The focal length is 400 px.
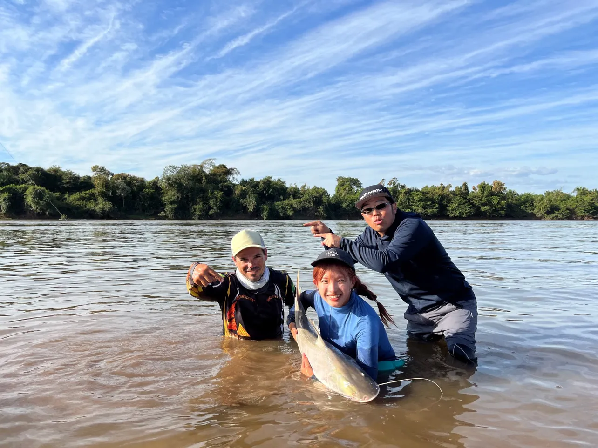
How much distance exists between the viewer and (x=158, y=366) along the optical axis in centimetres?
412

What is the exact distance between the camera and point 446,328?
4578mm

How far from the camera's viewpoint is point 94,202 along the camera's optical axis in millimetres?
63750

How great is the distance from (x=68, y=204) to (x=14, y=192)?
698cm

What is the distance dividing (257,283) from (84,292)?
472 cm

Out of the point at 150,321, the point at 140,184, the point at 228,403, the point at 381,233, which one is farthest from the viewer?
the point at 140,184

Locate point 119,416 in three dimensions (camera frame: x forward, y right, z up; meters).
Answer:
(3.02, -1.34, -1.44)

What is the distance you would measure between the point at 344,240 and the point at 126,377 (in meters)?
2.51

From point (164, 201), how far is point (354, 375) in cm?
7184

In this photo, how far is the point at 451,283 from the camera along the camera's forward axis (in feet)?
14.9

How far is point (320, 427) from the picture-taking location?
2924 millimetres

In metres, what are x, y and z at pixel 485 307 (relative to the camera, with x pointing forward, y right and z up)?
(6.72, 3.10, -1.40)

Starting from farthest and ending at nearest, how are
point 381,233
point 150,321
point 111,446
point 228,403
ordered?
point 150,321 → point 381,233 → point 228,403 → point 111,446

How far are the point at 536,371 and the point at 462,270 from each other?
23.2ft

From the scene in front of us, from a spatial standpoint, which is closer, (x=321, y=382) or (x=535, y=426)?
(x=535, y=426)

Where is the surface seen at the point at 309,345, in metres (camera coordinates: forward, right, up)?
(3.72, 0.09, -1.12)

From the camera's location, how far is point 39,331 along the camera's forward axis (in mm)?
5105

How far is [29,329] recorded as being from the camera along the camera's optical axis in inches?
203

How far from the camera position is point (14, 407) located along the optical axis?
10.2 ft

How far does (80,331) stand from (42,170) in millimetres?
76425

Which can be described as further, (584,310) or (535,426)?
(584,310)

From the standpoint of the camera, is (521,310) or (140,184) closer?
(521,310)

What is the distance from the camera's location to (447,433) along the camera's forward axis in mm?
2881
